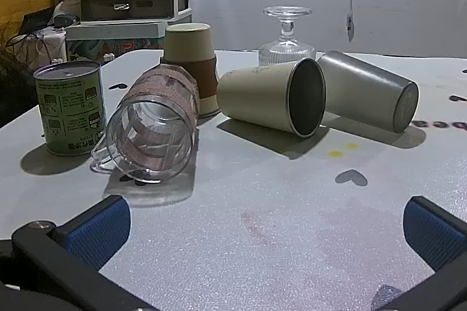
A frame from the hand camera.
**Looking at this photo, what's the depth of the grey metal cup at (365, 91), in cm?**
43.5 cm.

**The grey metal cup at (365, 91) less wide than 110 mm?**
Yes.

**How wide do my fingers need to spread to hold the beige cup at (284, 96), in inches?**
2.6 in.

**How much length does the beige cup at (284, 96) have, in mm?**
115 mm.

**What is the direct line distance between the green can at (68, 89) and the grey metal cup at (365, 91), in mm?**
302 mm.

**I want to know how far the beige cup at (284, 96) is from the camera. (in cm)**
39.4 cm.

